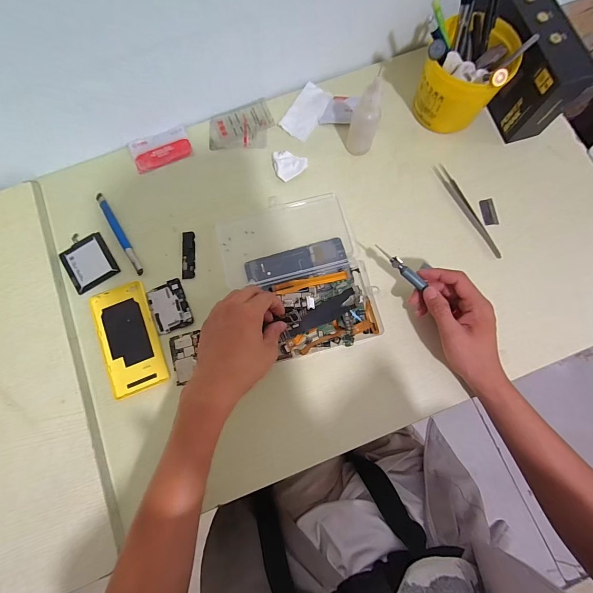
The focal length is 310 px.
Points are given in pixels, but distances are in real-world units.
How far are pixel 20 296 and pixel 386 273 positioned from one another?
18.73 inches

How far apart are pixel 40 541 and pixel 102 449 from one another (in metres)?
0.103

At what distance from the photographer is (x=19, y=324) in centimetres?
39.2

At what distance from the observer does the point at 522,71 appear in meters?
0.398

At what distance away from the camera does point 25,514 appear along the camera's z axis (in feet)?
1.143

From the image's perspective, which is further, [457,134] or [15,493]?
[457,134]

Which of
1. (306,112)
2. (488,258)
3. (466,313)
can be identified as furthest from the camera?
(306,112)

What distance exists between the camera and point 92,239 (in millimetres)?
421

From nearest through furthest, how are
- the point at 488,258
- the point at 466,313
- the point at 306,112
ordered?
the point at 466,313, the point at 488,258, the point at 306,112

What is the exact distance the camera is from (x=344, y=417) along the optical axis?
380mm

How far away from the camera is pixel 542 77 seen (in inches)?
15.00

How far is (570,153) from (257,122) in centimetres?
45.9

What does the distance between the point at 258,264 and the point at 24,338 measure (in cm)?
30.7

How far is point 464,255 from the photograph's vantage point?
0.422 m

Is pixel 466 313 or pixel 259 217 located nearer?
pixel 466 313

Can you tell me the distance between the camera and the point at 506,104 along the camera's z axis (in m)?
0.439

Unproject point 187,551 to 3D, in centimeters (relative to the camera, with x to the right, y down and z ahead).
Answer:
(-9.6, 22.5, 27.4)

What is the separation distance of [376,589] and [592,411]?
1.134 metres

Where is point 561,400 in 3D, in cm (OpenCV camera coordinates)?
(91.1, 35.8, 106.9)

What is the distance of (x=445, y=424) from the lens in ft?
3.372

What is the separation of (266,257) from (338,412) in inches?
8.65

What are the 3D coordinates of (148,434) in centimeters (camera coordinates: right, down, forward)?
(-17.7, 16.5, 37.3)

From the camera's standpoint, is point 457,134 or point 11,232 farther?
point 457,134
